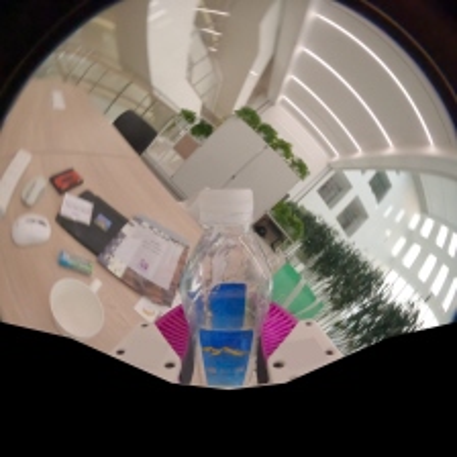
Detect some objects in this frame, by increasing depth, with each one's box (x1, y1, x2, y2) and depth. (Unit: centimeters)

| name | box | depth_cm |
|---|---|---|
| white card | [135, 296, 169, 322] | 35.1 |
| black folder | [55, 190, 129, 255] | 40.8 |
| black chair | [112, 110, 157, 155] | 112.1 |
| green potted plant | [235, 106, 261, 131] | 244.9 |
| green potted plant | [257, 122, 277, 147] | 256.3 |
| green potted plant | [271, 139, 294, 163] | 259.4 |
| green potted plant | [180, 108, 196, 124] | 260.5 |
| white cabinet | [171, 116, 300, 220] | 262.7 |
| green potted plant | [290, 157, 310, 180] | 269.3 |
| green potted plant | [190, 120, 214, 143] | 275.2 |
| green potted plant | [271, 202, 304, 241] | 299.7 |

